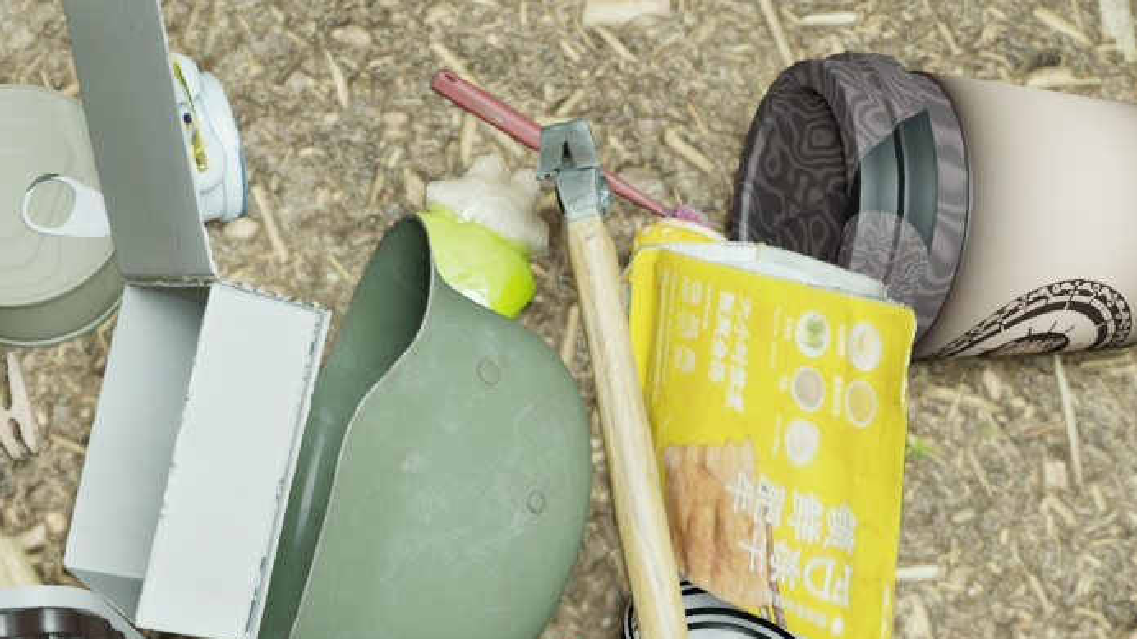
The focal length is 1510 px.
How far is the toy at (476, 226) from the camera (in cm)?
86.6
